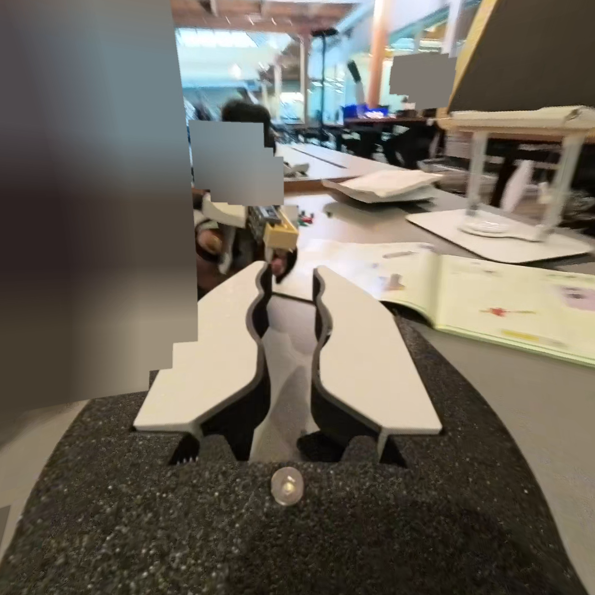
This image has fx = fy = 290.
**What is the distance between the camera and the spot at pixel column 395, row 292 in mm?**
285 millimetres.

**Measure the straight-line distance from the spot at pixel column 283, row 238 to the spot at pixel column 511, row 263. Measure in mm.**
369 millimetres.

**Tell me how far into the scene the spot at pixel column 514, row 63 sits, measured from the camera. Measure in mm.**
385 millimetres.

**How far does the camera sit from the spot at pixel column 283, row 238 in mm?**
145 millimetres.

